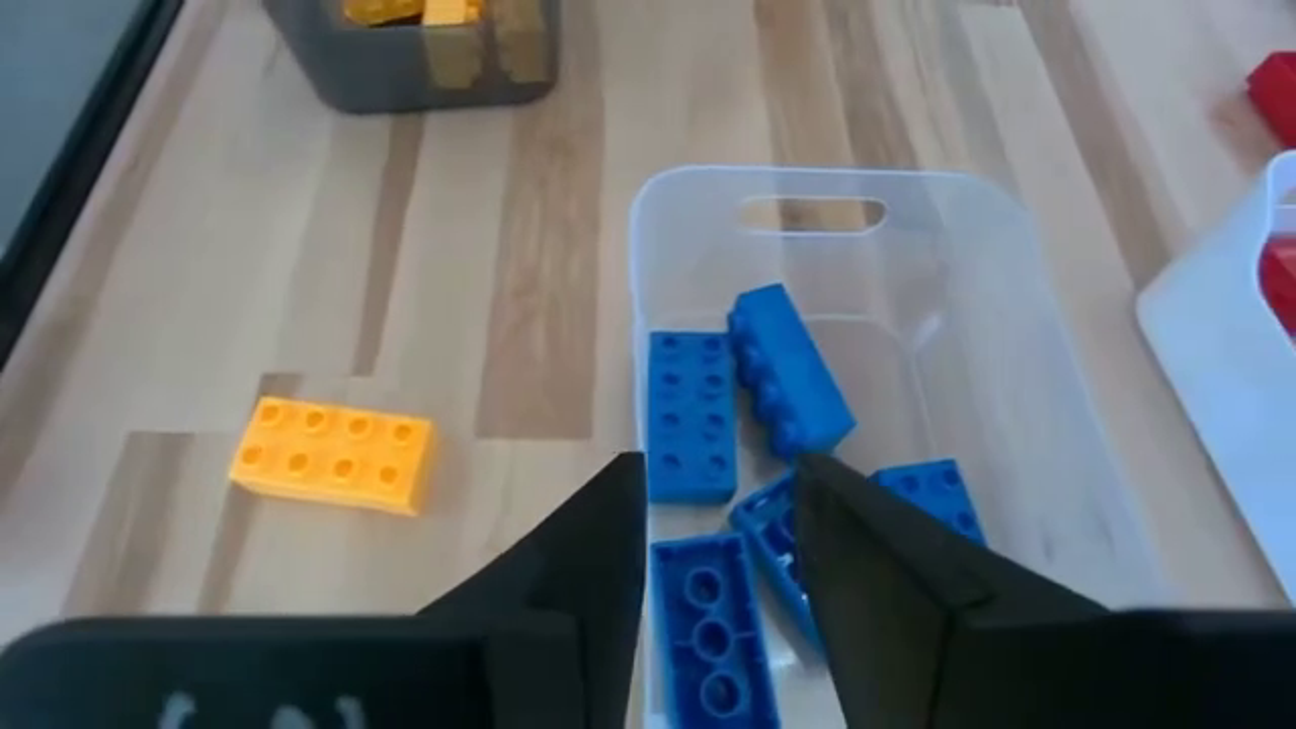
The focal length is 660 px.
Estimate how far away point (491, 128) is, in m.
0.33
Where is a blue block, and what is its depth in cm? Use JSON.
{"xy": [709, 618], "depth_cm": 20.6}
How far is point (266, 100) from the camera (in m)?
0.33
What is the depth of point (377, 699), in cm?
3.5
